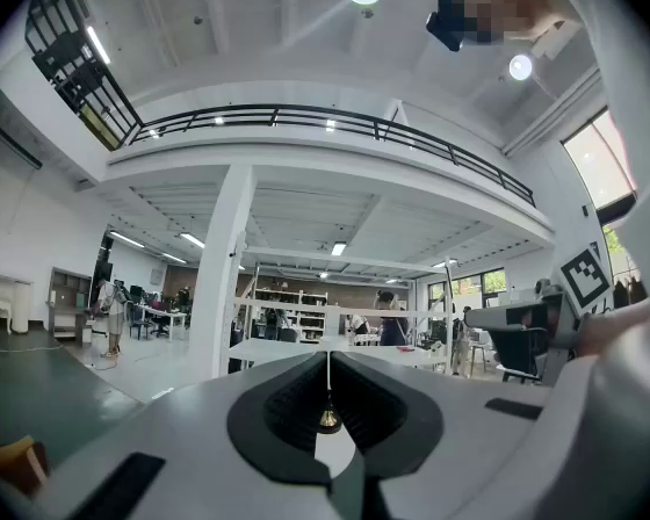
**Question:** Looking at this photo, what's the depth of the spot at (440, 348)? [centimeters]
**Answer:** 133.5

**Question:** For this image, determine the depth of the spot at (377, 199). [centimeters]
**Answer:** 204.7

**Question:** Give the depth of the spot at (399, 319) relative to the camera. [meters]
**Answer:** 2.270

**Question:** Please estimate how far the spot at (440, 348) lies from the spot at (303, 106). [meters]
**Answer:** 3.298

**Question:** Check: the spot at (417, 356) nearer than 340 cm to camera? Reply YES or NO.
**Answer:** YES.

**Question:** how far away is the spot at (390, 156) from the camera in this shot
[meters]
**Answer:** 1.557

